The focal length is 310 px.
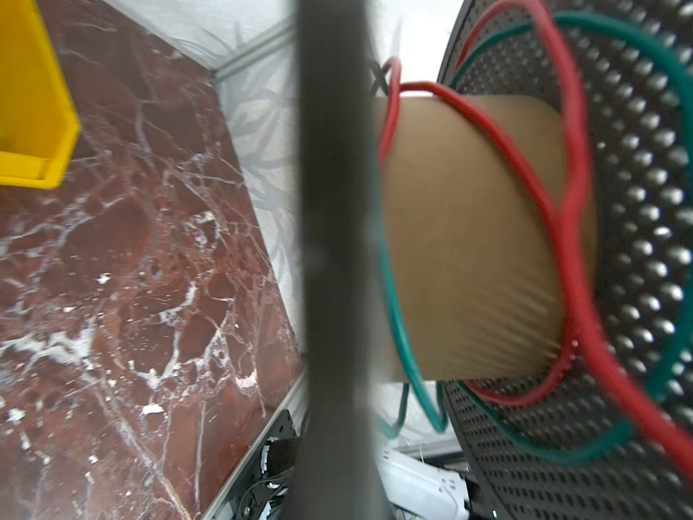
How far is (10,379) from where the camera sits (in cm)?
25.9

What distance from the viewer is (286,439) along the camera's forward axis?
0.559m

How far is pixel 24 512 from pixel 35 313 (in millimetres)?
154

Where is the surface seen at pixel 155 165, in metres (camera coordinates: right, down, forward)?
(-0.303, -0.140, 0.475)

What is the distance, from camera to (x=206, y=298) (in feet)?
1.667

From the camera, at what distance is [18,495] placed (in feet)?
0.812

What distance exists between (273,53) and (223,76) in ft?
0.454

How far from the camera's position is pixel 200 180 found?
1.881 ft

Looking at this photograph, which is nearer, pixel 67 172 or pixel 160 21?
pixel 67 172

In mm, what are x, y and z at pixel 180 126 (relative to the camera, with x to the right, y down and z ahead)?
(-307, -230, 555)

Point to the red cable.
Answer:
[514,151]

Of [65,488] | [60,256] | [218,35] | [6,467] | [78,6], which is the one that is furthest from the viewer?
[218,35]

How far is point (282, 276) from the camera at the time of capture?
2.725 ft

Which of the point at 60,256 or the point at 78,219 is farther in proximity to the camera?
the point at 78,219

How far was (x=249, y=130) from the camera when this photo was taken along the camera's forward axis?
2.596ft

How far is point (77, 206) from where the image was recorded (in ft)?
1.139

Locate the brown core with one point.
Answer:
(470, 246)

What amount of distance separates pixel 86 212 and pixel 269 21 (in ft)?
1.898

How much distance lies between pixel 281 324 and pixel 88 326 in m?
0.422
